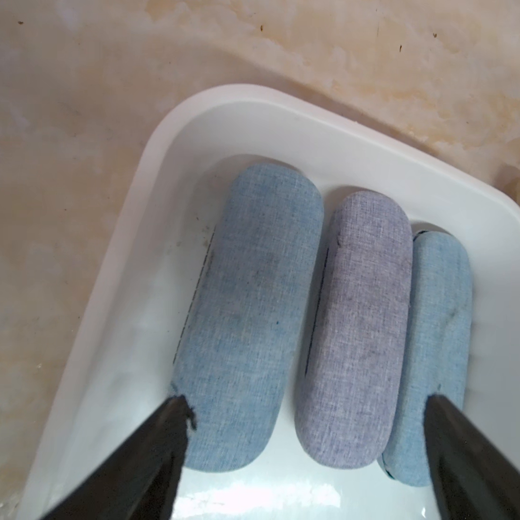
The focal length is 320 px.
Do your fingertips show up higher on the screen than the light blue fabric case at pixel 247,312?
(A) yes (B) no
B
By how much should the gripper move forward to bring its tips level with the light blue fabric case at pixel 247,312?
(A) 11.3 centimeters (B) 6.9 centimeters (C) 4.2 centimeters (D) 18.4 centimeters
B
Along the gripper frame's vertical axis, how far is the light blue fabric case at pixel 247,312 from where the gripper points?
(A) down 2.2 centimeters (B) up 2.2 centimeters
A
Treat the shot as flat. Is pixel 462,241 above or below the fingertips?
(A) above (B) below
A
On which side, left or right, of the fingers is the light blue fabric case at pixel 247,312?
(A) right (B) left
B
